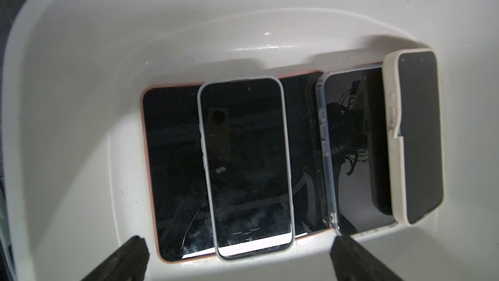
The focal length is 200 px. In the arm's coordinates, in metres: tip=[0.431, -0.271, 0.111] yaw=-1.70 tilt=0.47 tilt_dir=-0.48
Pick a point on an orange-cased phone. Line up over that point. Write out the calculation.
Orange-cased phone: at (171, 166)
Spot straight below the gripper: (223, 191)
Gap right in the picture ~ -0.044 m
Gap up in the picture ~ 0.021 m
Picture right, in the arm's axes = (cos(yaw), sin(yaw)) = (cos(-1.70), sin(-1.70)) = (-0.129, -0.992)
Picture up, in the arm's axes = (-sin(yaw), cos(yaw)) = (0.992, -0.129)
Move = gap right * picture right + gap up * picture up = -0.044 * (-0.129, -0.992) + 0.021 * (0.992, -0.129) = (0.027, 0.041) m
Target = tip + move = (0.431, -0.271) + (0.027, 0.041) = (0.458, -0.230) m
Distance to move = sqrt(0.027**2 + 0.041**2) = 0.049 m
Lined up before the move (within 0.02 m)? 0.049 >= 0.02, so no
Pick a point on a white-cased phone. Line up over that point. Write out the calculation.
White-cased phone: at (245, 166)
Spot straight below the gripper: (223, 191)
Gap right in the picture ~ 0.019 m
Gap up in the picture ~ 0.020 m
Picture right, in the arm's axes = (cos(yaw), sin(yaw)) = (cos(-1.70), sin(-1.70)) = (-0.129, -0.992)
Picture up, in the arm's axes = (-sin(yaw), cos(yaw)) = (0.992, -0.129)
Move = gap right * picture right + gap up * picture up = 0.019 * (-0.129, -0.992) + 0.020 * (0.992, -0.129) = (0.017, -0.021) m
Target = tip + move = (0.431, -0.271) + (0.017, -0.021) = (0.448, -0.292) m
Distance to move = sqrt(0.017**2 + (-0.021)**2) = 0.027 m
Lined up before the move (within 0.02 m)? 0.027 >= 0.02, so no
